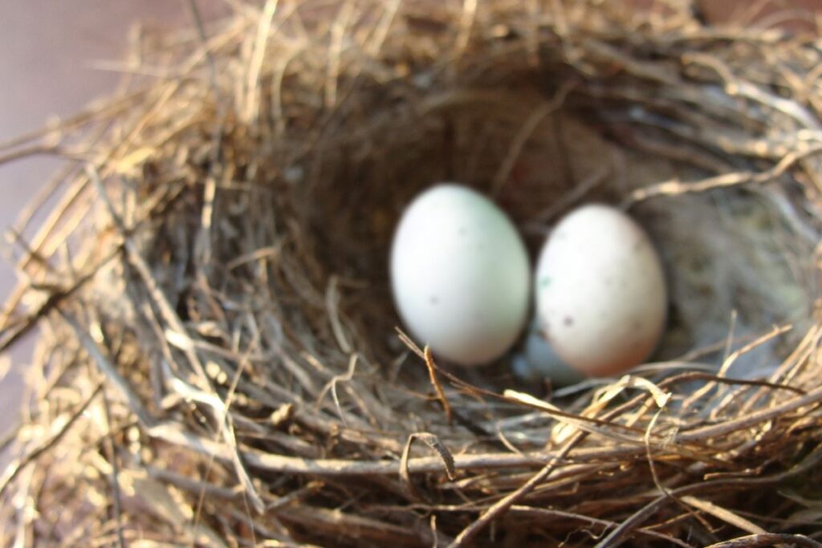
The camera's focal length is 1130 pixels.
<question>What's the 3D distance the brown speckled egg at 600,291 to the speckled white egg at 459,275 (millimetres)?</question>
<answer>14 millimeters.</answer>
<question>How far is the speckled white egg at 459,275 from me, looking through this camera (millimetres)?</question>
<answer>111 millimeters.</answer>
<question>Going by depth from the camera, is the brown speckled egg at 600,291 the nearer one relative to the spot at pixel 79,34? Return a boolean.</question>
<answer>True</answer>
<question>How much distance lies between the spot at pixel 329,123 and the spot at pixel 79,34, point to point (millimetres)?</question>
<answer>34 millimeters.</answer>
